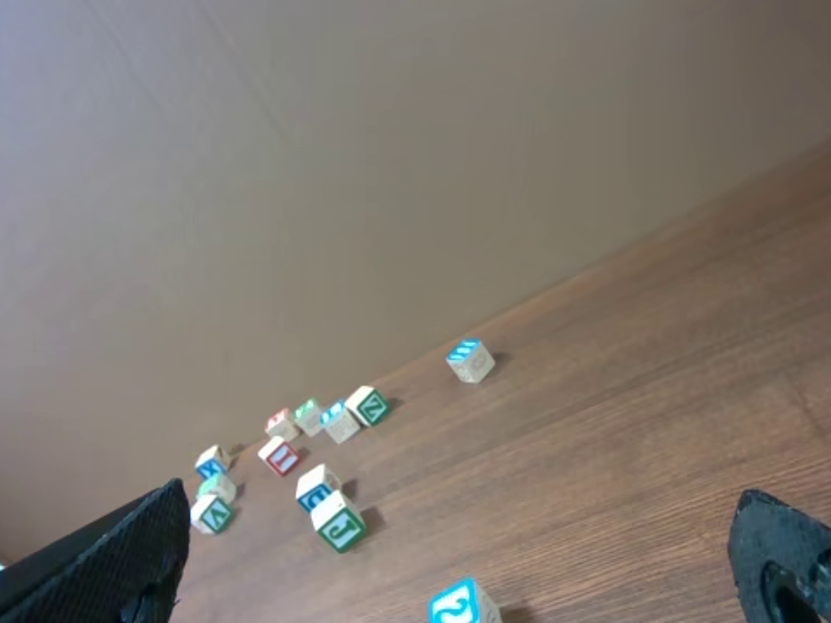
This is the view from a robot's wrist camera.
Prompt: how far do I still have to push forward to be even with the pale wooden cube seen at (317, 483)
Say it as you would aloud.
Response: thirty-one centimetres

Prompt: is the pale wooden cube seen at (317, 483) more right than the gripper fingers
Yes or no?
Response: no

